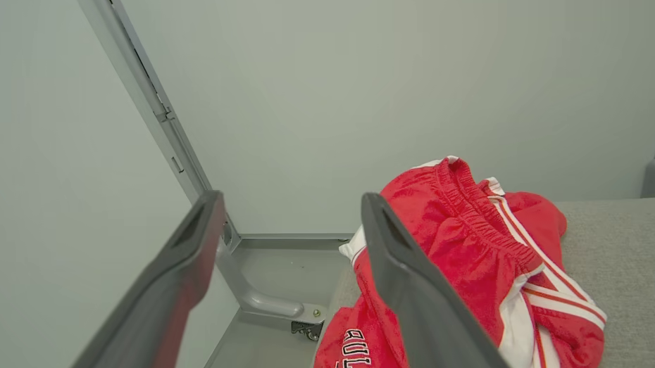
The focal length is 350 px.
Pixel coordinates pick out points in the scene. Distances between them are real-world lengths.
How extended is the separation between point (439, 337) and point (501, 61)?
25.25 inches

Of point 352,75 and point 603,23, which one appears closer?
point 603,23

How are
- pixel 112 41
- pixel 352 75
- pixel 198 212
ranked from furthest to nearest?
1. pixel 352 75
2. pixel 112 41
3. pixel 198 212

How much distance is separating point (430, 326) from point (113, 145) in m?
0.567

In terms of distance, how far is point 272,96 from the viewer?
0.756 metres

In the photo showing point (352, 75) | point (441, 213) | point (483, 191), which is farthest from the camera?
point (352, 75)

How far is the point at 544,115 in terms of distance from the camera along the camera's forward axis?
2.069ft

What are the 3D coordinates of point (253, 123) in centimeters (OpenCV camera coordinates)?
(-17.7, -14.6, 80.9)

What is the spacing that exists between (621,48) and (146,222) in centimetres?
78.5

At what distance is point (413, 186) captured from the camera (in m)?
0.388

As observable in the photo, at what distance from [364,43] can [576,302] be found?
20.40 inches

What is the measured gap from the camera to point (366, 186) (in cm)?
80.6

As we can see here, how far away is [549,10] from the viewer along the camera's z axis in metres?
0.547

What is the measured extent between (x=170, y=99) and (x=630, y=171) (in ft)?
3.159

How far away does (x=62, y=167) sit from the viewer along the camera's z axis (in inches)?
16.99

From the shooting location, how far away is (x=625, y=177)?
0.647 m

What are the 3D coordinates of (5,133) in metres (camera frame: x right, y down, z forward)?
(-0.399, -0.064, 0.372)

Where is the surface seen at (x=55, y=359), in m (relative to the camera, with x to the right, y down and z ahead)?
(-0.364, 0.238, 0.409)

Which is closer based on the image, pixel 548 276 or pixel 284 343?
pixel 548 276

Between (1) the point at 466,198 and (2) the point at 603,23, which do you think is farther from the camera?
(2) the point at 603,23

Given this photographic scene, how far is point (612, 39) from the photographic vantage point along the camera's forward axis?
0.545 meters

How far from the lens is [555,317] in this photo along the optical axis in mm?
271

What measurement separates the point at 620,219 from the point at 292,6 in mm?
578
